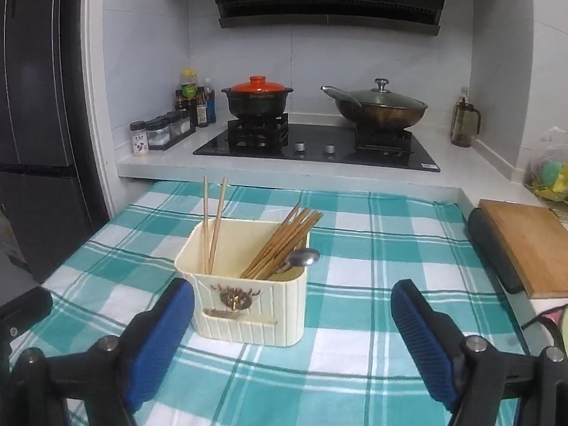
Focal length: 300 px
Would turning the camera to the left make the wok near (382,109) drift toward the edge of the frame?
yes
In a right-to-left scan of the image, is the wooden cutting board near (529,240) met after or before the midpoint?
before
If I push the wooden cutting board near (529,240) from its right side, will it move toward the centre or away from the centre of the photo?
toward the centre
